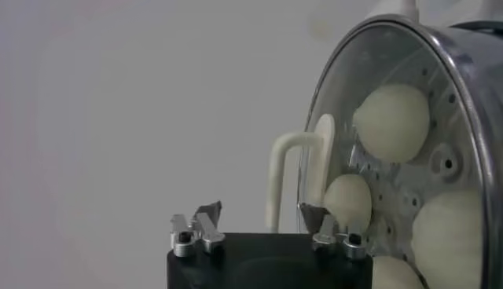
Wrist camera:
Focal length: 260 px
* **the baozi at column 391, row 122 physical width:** 7 centimeters
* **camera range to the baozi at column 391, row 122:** 24 centimeters
